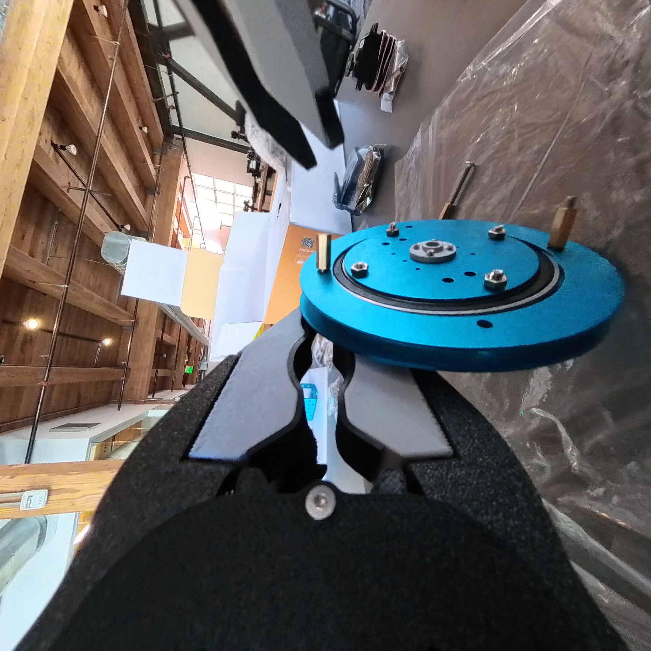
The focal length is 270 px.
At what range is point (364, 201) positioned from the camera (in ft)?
1.022

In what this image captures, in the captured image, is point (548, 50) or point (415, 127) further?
point (415, 127)

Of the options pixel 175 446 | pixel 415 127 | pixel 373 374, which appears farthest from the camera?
pixel 415 127

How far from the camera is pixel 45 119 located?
11.296ft

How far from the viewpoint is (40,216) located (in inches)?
139.18

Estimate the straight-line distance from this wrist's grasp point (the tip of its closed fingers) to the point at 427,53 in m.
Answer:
0.261

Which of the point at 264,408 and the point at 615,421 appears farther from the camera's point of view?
the point at 615,421

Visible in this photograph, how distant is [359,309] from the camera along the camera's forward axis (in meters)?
0.092

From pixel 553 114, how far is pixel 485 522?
0.184m

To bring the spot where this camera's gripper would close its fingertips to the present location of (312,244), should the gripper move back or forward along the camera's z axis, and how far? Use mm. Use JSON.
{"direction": "forward", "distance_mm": 218}

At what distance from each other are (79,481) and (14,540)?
4.180ft

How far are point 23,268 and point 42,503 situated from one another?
2.511 meters

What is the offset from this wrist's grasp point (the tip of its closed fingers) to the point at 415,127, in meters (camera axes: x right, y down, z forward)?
(0.083, -0.167, 0.097)

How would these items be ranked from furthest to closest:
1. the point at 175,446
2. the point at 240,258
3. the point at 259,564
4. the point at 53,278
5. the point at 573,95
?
the point at 53,278
the point at 240,258
the point at 573,95
the point at 175,446
the point at 259,564

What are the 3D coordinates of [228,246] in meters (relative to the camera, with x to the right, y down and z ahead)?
(-0.296, -0.240, 0.832)

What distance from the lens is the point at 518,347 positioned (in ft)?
0.236

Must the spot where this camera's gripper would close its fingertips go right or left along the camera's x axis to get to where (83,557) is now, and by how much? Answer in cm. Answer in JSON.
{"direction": "left", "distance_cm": 4.2}

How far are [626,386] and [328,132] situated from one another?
0.140 meters

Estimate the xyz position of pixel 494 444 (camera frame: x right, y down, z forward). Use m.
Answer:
(0.041, 0.029, 0.066)

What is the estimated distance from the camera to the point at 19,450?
303.7 cm

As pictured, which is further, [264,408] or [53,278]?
[53,278]

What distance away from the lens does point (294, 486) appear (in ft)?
0.797

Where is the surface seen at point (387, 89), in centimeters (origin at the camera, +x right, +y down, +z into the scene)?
(6.8, -26.1, 30.2)

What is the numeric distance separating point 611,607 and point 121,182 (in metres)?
6.694

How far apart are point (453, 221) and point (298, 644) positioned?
168 millimetres

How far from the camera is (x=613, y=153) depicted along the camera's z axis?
0.111 meters

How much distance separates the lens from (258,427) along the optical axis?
0.070 m
